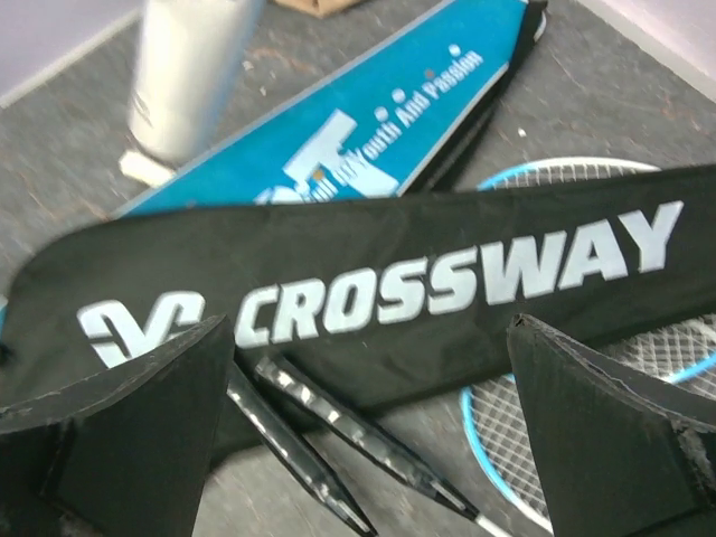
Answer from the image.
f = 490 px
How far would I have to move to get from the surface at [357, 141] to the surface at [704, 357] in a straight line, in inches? Approximately 13.4 inches
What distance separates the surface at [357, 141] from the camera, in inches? Approximately 18.3 inches
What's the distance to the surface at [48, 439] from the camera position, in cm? Approximately 6.7 centimeters
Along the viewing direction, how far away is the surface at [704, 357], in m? Approximately 0.345 meters
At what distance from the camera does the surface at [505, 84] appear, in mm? Approximately 462 millimeters
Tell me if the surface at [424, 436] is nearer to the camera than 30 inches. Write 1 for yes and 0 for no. 1
